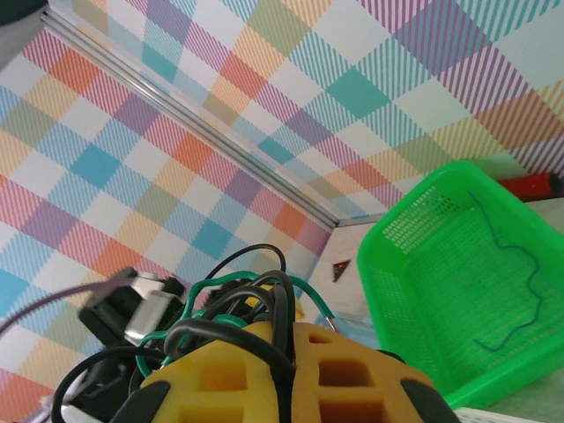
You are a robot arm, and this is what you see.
**Question:** Estimate depth: the surface at 480,52. (in inches)
**Answer:** 16.9 inches.

**Question:** How much further from the lens than the surface at 537,90 is the surface at 42,226 in inches?
**Answer:** 14.6 inches.

**Question:** How far is the surface at 508,31 from me, looking through this camera in inches?
**Answer:** 15.5 inches.

**Question:** Estimate the distance from the camera to the surface at 520,142. (in inches)
**Answer:** 20.2 inches.

**Question:** Please tell me the depth of the surface at 531,87 as seen from the camera. (in inches)
**Answer:** 17.2 inches.

**Question:** In three-dimensional space, how far apart are the surface at 480,52 and the surface at 531,87 in inches?
**Answer:** 3.2 inches.

**Question:** how far is it the surface at 42,226 to the surface at 520,142
(in inches)
**Answer:** 38.3 inches.

**Question:** From this vantage point, how far off is the surface at 107,76 in inches?
**Answer:** 35.4 inches.

